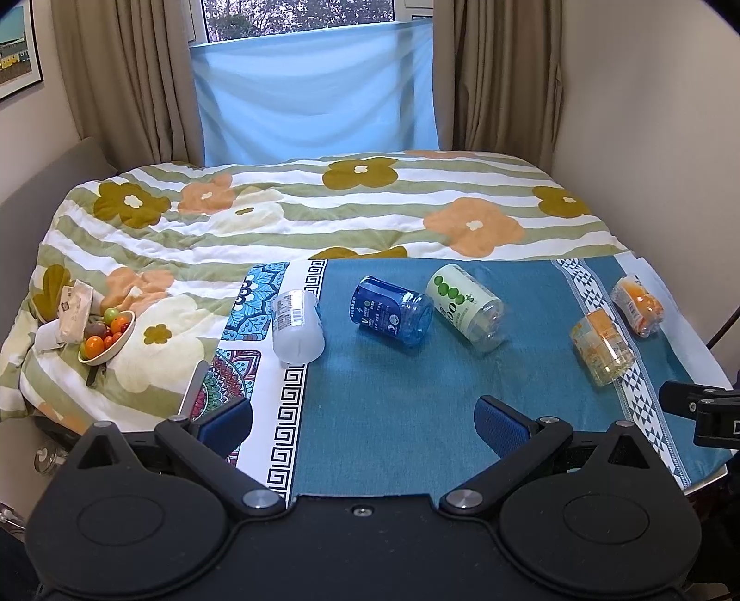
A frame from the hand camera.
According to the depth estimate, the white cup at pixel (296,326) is 0.384 m from the camera.
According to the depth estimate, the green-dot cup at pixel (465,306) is 0.393 m from the camera.
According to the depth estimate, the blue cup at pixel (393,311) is 0.393 m from the camera.
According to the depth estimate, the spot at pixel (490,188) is 1.064 m from the camera.
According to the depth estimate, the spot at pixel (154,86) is 1.035 m from the camera.
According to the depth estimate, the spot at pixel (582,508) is 0.050 m from the camera.
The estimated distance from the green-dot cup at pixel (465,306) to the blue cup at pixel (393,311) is 0.085 m.
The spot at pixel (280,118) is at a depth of 1.402 m.
